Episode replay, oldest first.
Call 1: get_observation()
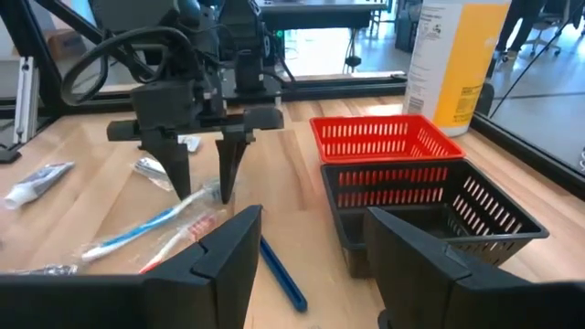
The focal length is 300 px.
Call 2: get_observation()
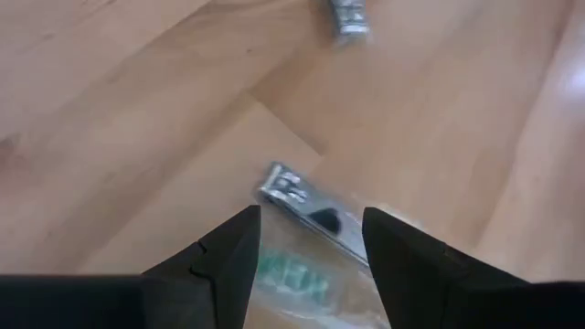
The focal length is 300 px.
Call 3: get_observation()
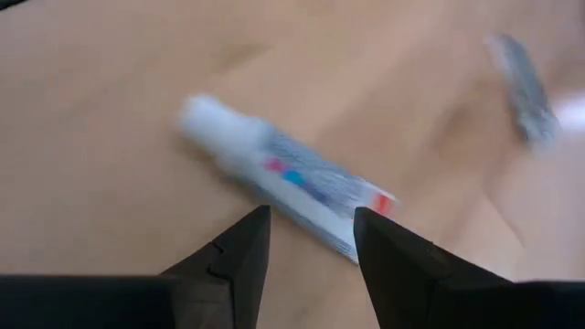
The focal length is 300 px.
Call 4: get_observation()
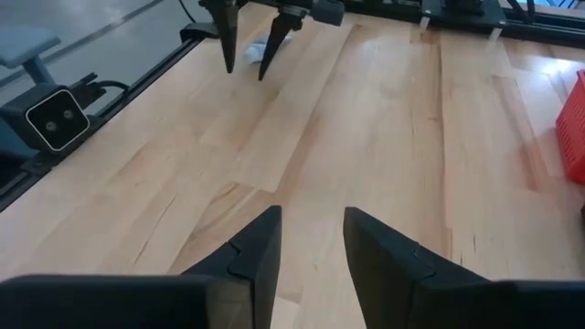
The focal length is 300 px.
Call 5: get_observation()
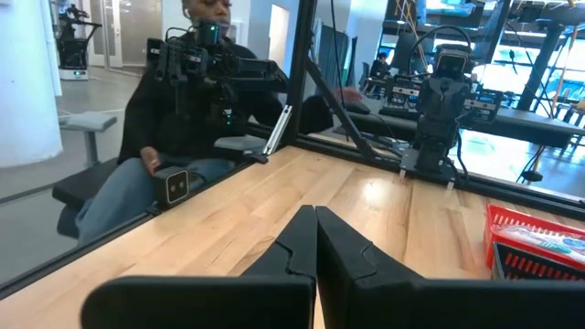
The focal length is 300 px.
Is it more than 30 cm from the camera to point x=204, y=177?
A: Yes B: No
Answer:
A
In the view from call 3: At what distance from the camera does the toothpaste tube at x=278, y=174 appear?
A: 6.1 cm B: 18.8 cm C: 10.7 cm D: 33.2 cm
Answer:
C
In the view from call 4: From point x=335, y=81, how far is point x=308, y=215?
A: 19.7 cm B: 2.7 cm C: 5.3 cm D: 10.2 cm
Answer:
A
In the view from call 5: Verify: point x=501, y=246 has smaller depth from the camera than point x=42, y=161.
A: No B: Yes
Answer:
B
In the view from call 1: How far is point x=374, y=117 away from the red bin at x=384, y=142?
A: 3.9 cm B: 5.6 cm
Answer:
A
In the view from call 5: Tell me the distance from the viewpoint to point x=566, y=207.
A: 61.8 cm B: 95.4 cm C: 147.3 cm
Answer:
A
